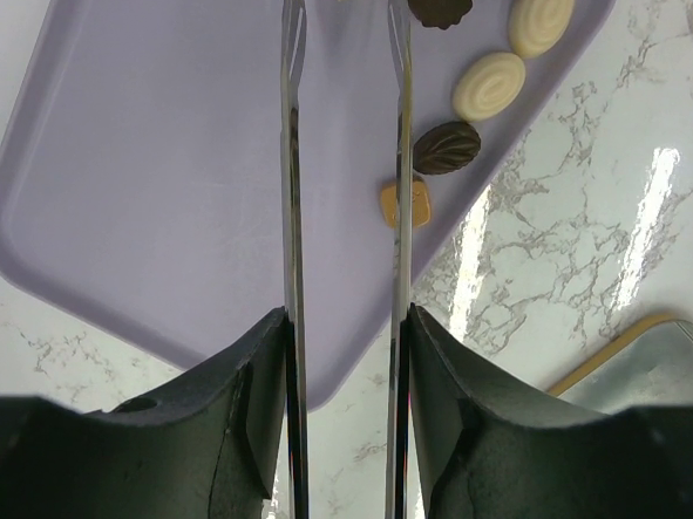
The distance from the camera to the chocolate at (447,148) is 22.8 centimeters.
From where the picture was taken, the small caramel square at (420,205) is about 24.5 centimeters away.
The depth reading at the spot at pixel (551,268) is 26.6 centimeters.
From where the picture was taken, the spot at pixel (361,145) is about 24.0 centimeters away.
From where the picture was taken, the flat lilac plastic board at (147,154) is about 24.4 centimeters away.
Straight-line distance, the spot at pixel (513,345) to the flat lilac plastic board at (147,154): 23.9 centimeters.
